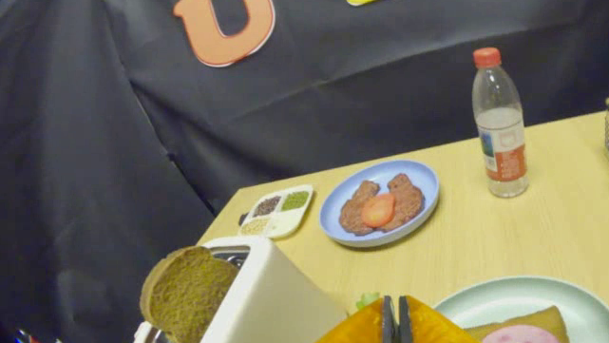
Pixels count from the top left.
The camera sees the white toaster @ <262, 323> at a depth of 210 millimeters.
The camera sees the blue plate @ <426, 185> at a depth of 469 millimeters.
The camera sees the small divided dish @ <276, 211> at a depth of 626 millimeters.
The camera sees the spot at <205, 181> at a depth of 1018 millimeters.
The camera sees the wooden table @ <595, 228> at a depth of 234 millimeters.
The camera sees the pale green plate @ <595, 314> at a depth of 146 millimeters.
